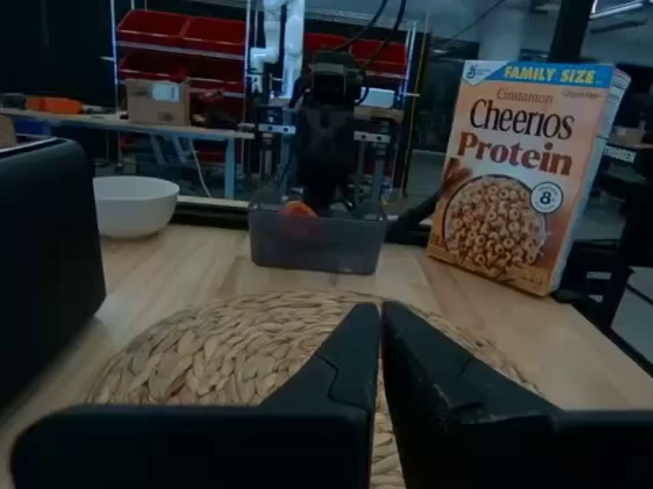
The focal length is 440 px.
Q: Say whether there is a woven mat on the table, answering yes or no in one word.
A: Yes
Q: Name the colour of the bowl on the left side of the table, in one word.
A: White
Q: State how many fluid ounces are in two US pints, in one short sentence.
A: Two US pints equal 32 US fluid ounces.
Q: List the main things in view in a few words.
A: Cereal box, bowl, grey bin, woven placemat, black gripper, shelves with red bins
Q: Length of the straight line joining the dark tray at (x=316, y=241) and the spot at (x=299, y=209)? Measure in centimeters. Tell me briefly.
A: approx 5.7 cm
